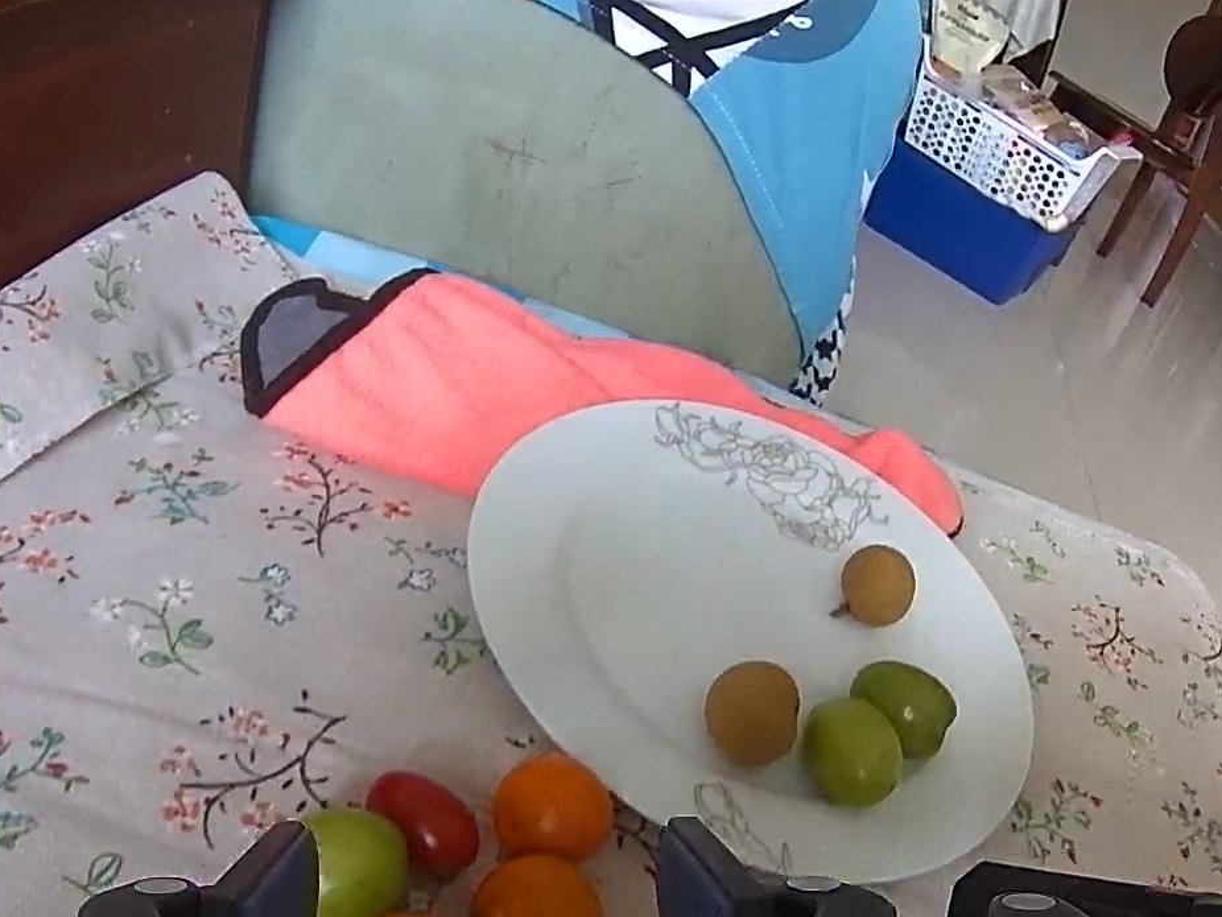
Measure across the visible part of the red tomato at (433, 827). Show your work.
Real size ~ 3.0 cm
Opposite edges: (394, 772), (465, 871)
Size in pixels = sqrt((465 - 394)**2 + (871 - 772)**2) = 122 px
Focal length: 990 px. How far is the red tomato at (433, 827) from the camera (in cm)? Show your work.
Distance from the camera = focal length * real size / size in pixels = 990 * 3.0 / 122 = 24.3 cm
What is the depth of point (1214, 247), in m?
3.191
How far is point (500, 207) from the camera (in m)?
0.477
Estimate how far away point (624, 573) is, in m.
0.326
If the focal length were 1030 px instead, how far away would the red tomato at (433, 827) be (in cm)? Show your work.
Distance from the camera = focal length * real size / size in pixels = 1030 * 3.0 / 122 = 25.3 cm
